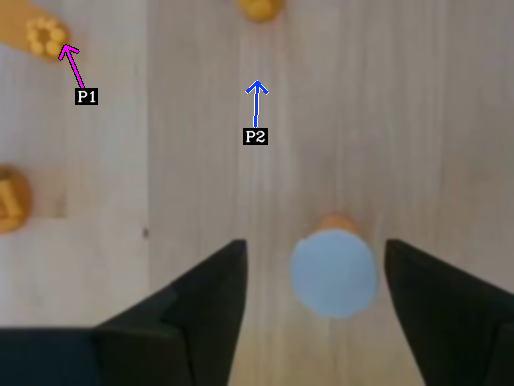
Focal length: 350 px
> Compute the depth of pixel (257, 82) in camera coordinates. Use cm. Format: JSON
{"result_cm": 16.4}
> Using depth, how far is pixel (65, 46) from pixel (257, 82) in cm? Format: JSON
{"result_cm": 10.2}
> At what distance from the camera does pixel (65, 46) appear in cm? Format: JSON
{"result_cm": 18.4}
